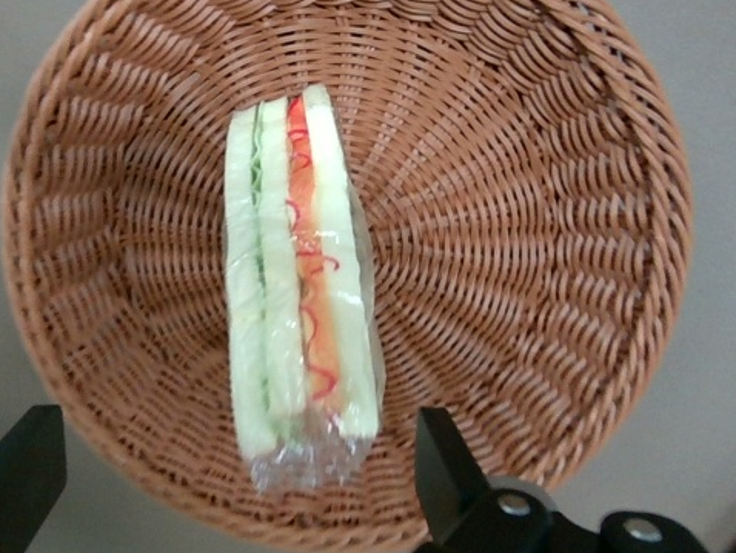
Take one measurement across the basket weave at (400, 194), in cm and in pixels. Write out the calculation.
True size: about 28.8 cm
Edge pixels: (31, 352), (658, 84)
Size in pixels = sqrt((658 - 31)^2 + (352 - 84)^2) = 682 px
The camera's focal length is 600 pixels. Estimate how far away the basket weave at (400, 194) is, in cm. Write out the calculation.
Depth = focal length * true size / size in pixels = 600 * 28.8 / 682 = 25.3 cm
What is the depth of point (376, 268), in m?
0.294
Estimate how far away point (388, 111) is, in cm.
28.0
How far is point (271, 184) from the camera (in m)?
0.237
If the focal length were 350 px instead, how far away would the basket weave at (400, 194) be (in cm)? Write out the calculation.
Depth = focal length * true size / size in pixels = 350 * 28.8 / 682 = 14.8 cm
